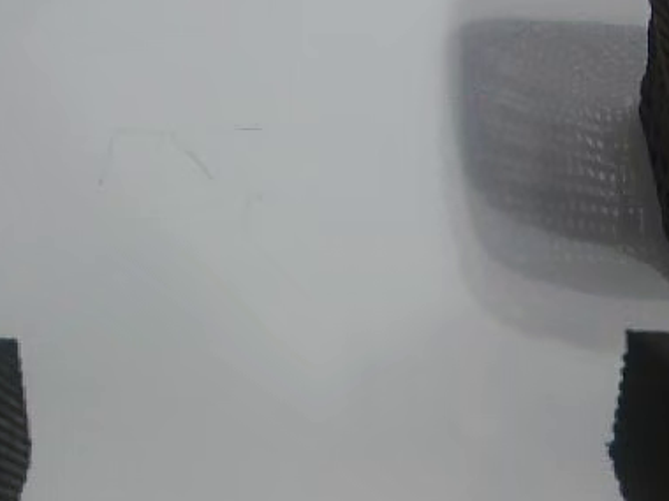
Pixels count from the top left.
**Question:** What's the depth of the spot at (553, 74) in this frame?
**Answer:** 50.0 cm

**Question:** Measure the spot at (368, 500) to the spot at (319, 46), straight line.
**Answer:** 25.3 cm

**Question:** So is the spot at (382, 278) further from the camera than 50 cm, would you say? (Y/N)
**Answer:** N

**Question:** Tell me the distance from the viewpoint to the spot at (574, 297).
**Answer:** 41.7 cm

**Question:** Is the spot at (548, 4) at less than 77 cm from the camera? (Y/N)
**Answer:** Y

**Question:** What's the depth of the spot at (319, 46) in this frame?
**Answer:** 49.8 cm

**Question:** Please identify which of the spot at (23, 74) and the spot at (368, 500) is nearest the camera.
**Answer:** the spot at (368, 500)

